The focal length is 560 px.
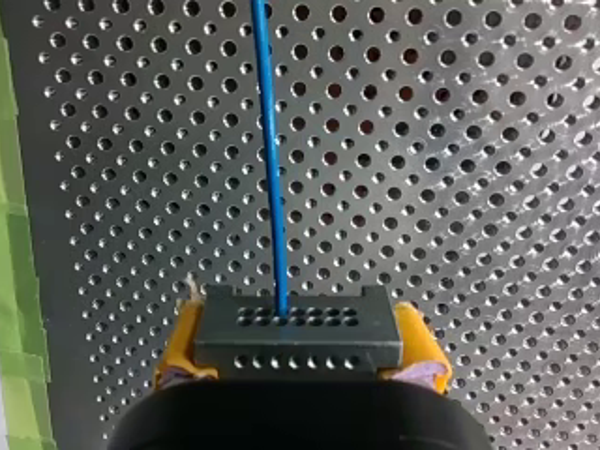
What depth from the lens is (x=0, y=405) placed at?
462 millimetres

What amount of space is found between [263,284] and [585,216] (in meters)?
0.205

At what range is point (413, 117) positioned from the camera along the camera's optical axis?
1.071 ft

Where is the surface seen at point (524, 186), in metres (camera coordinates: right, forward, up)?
(0.132, 0.337, 0.023)

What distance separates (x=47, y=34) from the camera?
327 mm

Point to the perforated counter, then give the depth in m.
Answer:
(497, 188), 0.339 m

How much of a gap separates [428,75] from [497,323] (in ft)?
0.562

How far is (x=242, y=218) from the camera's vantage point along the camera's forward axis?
36.4 centimetres

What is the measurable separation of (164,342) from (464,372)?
8.56 inches

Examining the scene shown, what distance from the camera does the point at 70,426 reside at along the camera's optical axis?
0.462 m

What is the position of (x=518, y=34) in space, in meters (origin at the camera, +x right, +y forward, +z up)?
(0.115, 0.303, 0.100)

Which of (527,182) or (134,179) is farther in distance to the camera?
(134,179)

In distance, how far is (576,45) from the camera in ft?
0.992

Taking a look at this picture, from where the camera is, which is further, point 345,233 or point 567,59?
point 345,233

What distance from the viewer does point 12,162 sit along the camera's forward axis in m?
0.363

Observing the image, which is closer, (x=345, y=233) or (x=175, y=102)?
(x=175, y=102)

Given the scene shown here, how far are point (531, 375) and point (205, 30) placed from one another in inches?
12.25

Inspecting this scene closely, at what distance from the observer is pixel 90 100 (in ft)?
1.117
